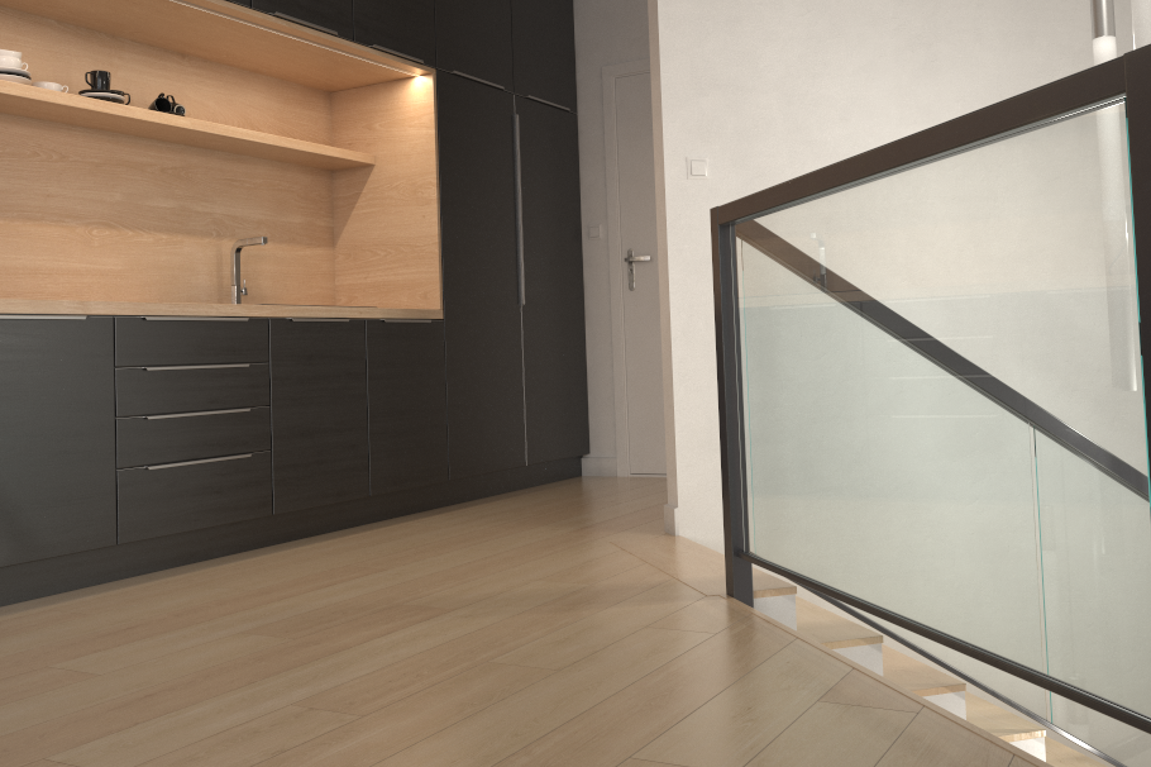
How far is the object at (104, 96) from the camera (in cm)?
391.2
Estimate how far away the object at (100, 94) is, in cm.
391.1
